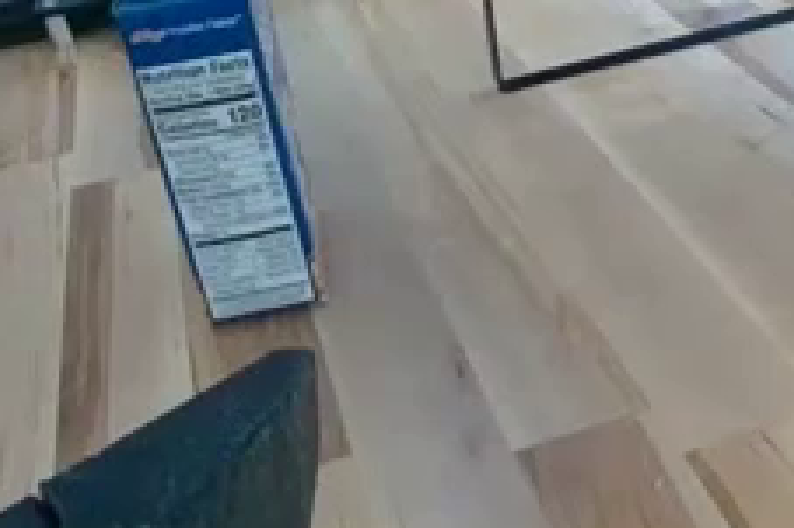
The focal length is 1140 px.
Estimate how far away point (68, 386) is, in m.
0.38
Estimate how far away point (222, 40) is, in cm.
35.3
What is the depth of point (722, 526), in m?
0.30
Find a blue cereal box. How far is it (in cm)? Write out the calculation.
Pixel: (190, 1)
Opposite edges: (153, 134), (282, 105)
Size in pixels = sqrt((282 - 153)**2 + (134 - 105)**2) = 132 px
True size ~ 4.2 cm
Distance = focal length * true size / size in pixels = 1140 * 4.2 / 132 = 36.3 cm
